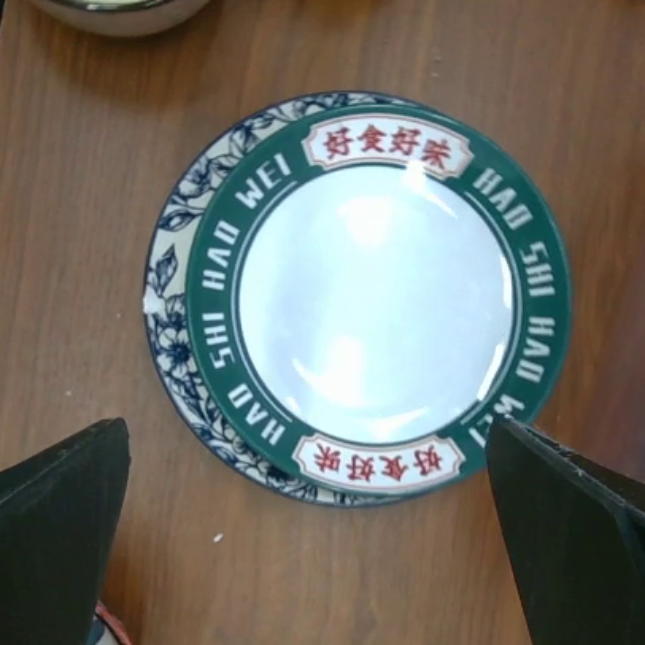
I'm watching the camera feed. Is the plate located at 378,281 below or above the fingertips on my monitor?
Above.
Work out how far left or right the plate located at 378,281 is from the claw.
Right 3.7 cm.
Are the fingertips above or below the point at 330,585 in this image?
Above.
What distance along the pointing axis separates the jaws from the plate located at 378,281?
16.3 cm.
